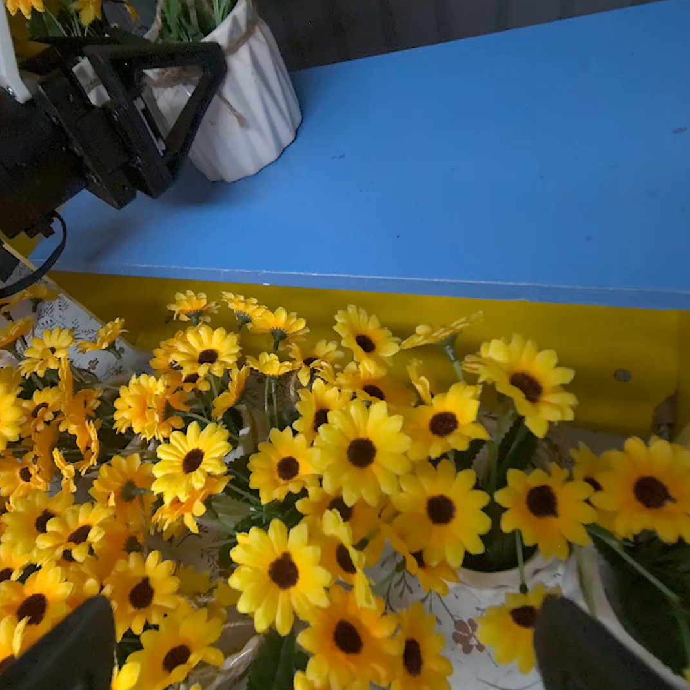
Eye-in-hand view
To keep the part of the blue board at pixel 546,163 in view, which half of the photo should you cover, the left or right?
left
Would a person facing the camera need to reach to their right to get the blue board at pixel 546,163?
no
